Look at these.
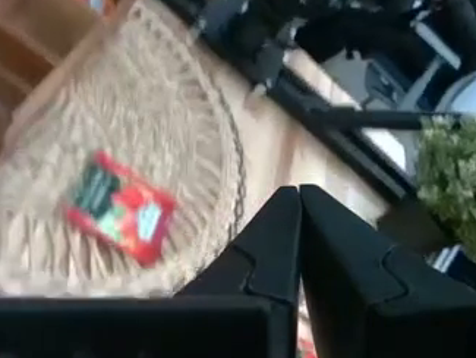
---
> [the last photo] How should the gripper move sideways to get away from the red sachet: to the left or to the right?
right
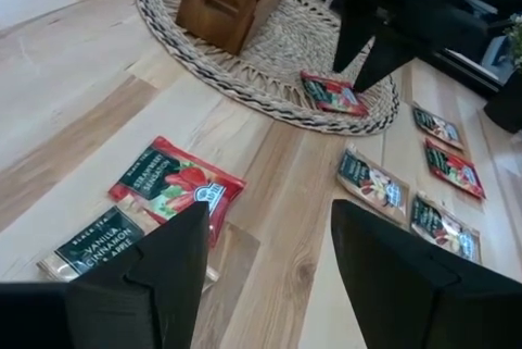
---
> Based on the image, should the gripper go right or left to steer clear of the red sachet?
right
